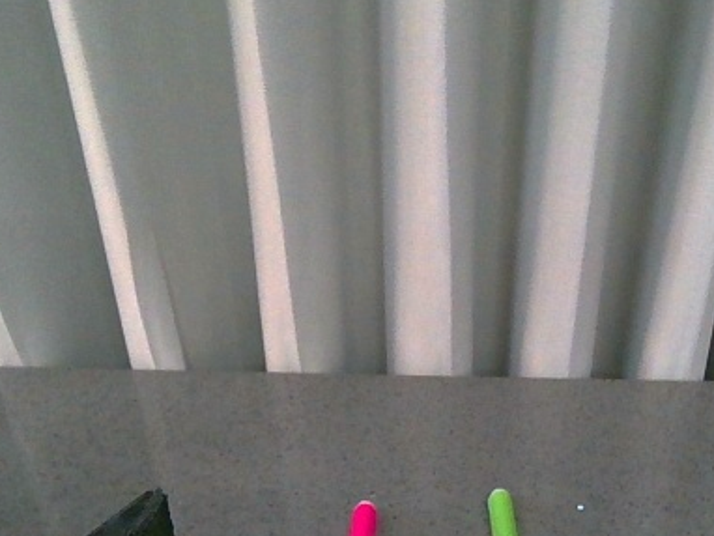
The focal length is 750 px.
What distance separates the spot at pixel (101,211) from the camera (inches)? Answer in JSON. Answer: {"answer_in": 23.9}
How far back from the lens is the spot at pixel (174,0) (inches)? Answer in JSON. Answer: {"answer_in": 22.7}
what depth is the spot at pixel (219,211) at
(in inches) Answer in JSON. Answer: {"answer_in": 25.4}
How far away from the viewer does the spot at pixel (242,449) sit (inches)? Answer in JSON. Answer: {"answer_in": 22.0}
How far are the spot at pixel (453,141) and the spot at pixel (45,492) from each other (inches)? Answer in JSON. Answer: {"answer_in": 15.2}
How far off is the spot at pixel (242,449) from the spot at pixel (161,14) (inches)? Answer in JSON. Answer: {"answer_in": 12.9}
